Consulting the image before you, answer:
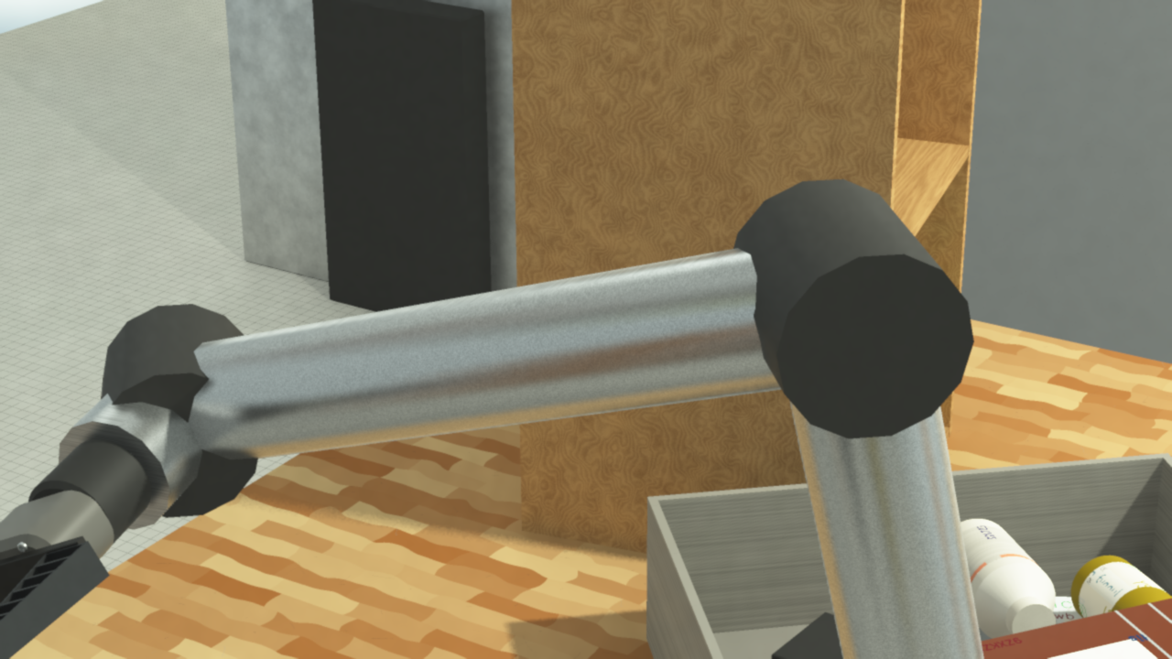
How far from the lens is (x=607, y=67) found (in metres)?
1.582

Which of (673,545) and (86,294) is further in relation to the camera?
(86,294)

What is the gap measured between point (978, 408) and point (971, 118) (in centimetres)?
30.5

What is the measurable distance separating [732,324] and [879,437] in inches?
3.18

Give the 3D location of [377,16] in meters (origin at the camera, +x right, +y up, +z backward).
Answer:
(-0.405, 0.607, -4.189)

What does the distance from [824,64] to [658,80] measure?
12.6 cm

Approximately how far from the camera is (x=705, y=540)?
1.584 metres

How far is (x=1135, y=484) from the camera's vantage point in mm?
1626

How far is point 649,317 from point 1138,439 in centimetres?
105.6

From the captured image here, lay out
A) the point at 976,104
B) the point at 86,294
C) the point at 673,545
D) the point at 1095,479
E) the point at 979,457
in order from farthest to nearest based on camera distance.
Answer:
the point at 86,294
the point at 976,104
the point at 979,457
the point at 1095,479
the point at 673,545

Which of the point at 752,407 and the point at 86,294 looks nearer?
the point at 752,407

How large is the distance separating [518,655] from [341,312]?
2920mm

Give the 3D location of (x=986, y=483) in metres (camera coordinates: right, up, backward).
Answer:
(0.298, -0.115, -1.604)

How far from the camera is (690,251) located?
1.615m

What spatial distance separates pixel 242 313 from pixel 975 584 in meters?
3.174

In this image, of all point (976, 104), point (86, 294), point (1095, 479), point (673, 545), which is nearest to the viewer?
point (673, 545)

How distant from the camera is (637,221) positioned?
162.1cm

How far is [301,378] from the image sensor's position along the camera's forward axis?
108.5cm

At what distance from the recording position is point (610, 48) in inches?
62.02

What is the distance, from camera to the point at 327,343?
3.555ft

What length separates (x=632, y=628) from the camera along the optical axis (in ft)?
5.348

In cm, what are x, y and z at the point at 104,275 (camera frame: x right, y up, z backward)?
(-103.9, 11.6, -465.7)
